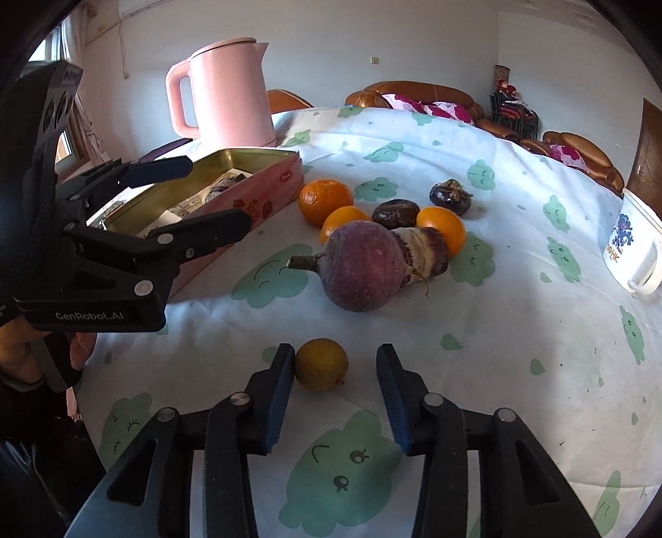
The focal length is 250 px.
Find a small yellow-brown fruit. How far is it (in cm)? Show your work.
Pixel: (320, 361)
Endpoints: (294, 364), (348, 364)
Apparent size = 348 - 294 = 54 px
Physical size ≈ 2.3 cm
Depth = focal length * physical size / apparent size = 250 * 2.3 / 54 = 10.6 cm
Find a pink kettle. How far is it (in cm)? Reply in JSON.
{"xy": [231, 103], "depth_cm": 30.9}
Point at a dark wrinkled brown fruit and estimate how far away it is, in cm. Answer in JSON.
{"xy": [447, 195], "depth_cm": 21.5}
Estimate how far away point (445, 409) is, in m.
0.070
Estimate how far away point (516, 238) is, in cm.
19.9
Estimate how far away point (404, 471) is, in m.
0.089
